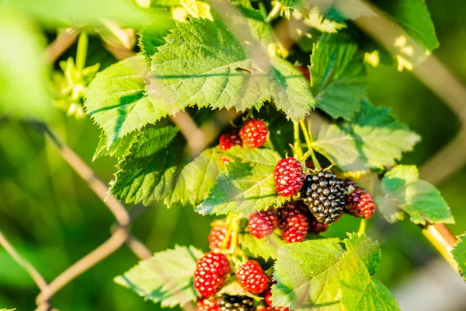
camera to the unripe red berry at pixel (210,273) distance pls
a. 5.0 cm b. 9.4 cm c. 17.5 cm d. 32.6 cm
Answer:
d.
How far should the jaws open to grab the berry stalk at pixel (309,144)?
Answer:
0.2 cm
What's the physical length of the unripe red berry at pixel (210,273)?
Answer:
2.0 cm
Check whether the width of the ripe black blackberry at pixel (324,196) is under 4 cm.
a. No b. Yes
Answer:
b.
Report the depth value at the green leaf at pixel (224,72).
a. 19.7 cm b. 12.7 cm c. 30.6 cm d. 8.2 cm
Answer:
c.
